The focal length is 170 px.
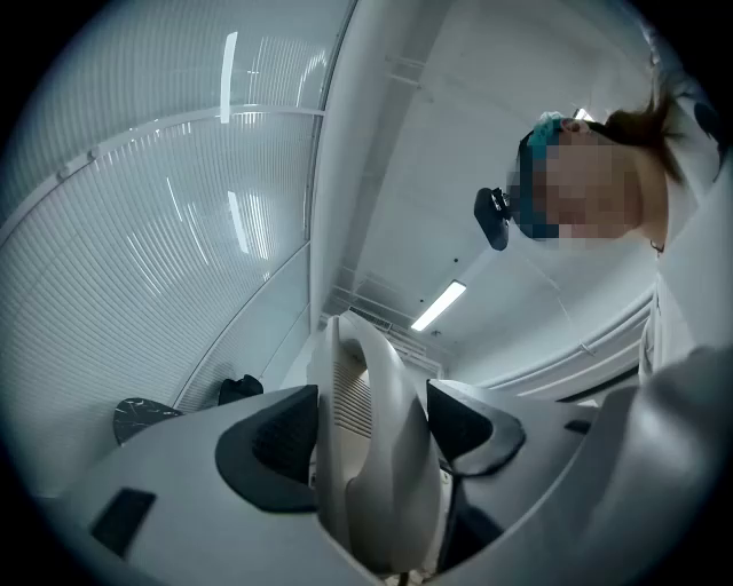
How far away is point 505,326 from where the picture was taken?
2552 millimetres

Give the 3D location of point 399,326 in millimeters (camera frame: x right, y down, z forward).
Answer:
(657, 683, 3525)

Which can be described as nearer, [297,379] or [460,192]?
[460,192]

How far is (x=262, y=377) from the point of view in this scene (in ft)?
5.767

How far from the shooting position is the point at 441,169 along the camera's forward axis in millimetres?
1611

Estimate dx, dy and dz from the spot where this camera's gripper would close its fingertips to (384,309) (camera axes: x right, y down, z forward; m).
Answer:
(0.338, 0.269, 3.438)

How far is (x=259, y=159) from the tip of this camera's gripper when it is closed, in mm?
1062

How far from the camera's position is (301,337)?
2.745 meters

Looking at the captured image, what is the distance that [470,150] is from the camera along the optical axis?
1.353 metres

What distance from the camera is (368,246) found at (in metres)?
2.659

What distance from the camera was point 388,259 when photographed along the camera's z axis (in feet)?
8.904

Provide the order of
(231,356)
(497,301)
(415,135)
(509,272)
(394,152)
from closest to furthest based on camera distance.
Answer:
1. (231,356)
2. (415,135)
3. (394,152)
4. (509,272)
5. (497,301)

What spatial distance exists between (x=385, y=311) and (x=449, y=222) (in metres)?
2.154

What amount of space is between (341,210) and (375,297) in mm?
1908

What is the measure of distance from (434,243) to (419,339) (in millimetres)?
2167

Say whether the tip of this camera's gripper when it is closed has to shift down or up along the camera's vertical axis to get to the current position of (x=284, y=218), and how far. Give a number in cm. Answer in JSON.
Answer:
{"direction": "up", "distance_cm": 60.1}

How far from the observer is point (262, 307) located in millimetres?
1321

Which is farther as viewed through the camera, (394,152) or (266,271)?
(394,152)

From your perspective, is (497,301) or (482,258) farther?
(497,301)

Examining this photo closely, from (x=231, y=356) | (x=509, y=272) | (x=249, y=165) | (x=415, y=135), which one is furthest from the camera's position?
(x=509, y=272)

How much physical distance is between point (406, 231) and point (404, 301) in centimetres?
143.2

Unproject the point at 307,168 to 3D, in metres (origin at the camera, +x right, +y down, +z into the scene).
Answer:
(-0.433, -0.907, 1.052)

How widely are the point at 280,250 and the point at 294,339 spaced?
5.423ft

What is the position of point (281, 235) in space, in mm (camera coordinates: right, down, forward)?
(-644, -440, 1176)

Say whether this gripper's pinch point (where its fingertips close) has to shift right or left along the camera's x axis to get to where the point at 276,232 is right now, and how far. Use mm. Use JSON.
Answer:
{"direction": "left", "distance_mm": 654}

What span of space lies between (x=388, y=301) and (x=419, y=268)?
104.6 cm

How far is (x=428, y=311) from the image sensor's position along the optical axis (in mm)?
2401
